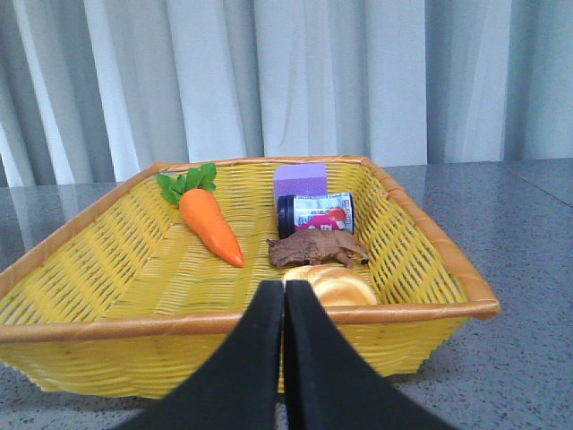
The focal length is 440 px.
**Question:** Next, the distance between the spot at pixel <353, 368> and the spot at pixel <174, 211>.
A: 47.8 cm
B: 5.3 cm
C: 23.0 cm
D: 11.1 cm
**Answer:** A

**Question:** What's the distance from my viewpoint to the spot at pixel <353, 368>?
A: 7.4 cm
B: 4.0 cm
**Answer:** A

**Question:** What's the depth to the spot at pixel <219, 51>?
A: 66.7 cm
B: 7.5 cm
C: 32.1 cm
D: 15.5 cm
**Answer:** A

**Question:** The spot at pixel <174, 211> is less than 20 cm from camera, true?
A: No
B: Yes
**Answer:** A

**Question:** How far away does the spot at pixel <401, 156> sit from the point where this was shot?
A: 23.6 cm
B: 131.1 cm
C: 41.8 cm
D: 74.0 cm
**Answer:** D

